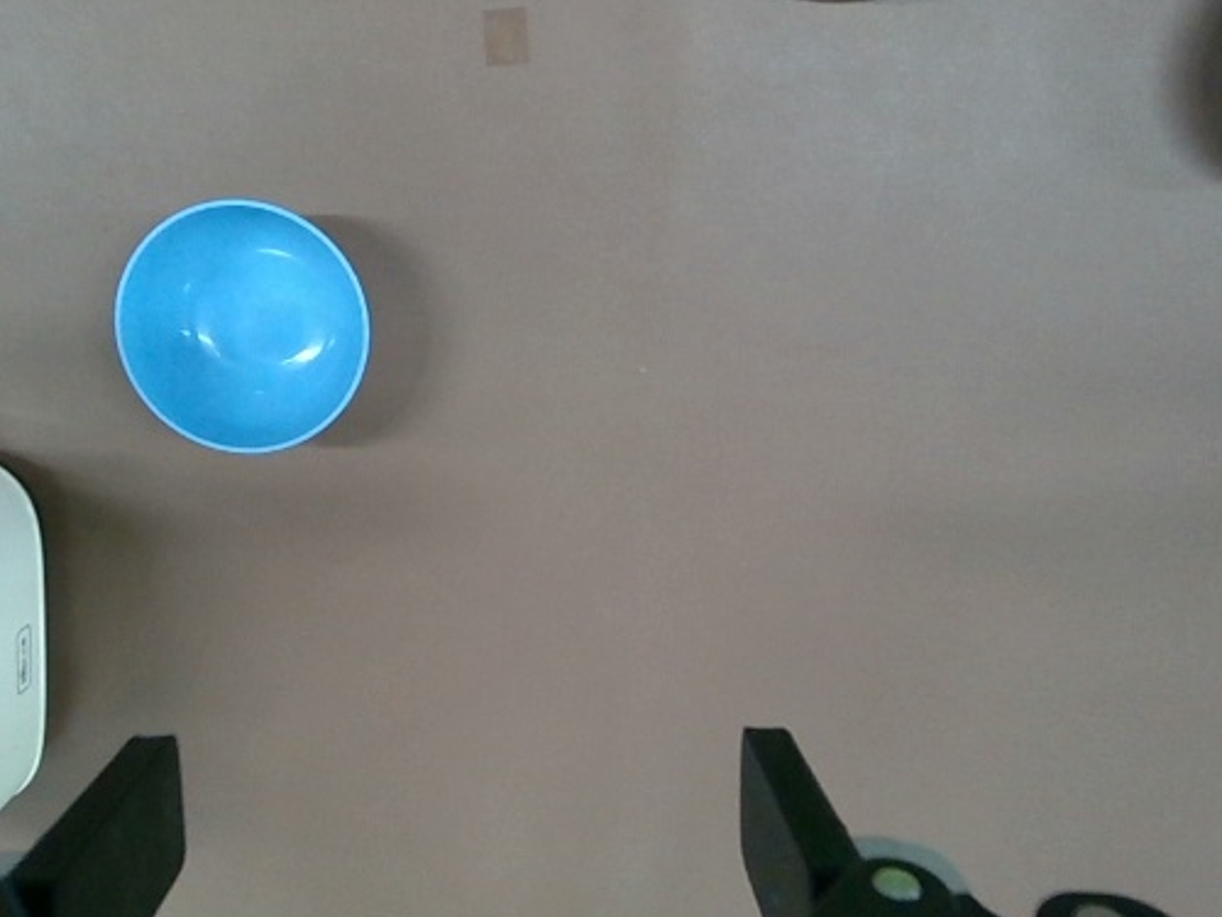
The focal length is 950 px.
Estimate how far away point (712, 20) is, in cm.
51.8
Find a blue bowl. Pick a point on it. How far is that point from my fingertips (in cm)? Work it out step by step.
Where the fingertips would meet: at (466, 750), depth ~ 16.4 cm
Blue bowl: at (243, 321), depth ~ 54.6 cm
Ahead = object depth - fingertip depth = 54.6 - 16.4 = 38.2 cm
Right of the fingertips ~ -15.3 cm
Down from the fingertips ~ -10.3 cm
Distance = sqrt(ahead**2 + right**2 + down**2) = sqrt(38.2**2 + (-15.3)**2 + (-10.3)**2) = 42.4 cm
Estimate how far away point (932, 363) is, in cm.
55.5
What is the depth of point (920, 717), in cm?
60.0
